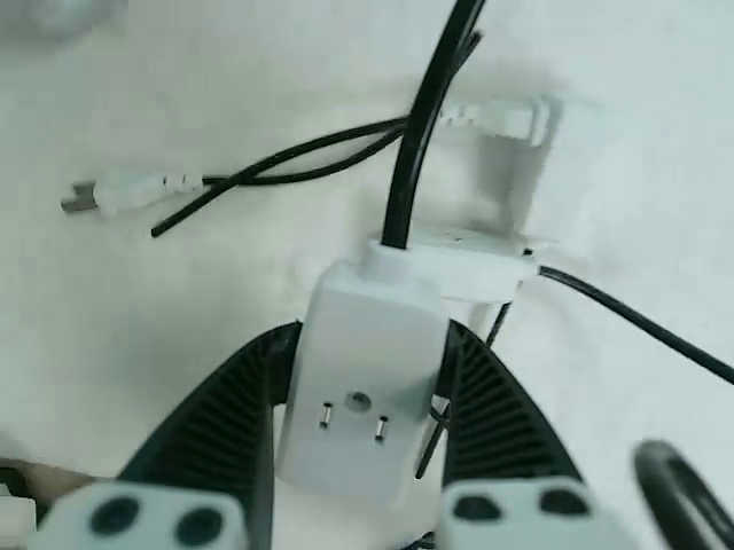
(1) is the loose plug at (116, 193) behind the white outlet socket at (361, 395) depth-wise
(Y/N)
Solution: Y.
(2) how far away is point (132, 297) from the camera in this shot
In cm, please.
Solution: Around 24.3 centimetres.
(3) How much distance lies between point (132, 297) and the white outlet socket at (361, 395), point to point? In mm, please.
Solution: Around 160 millimetres.
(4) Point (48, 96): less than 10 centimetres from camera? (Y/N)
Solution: N.
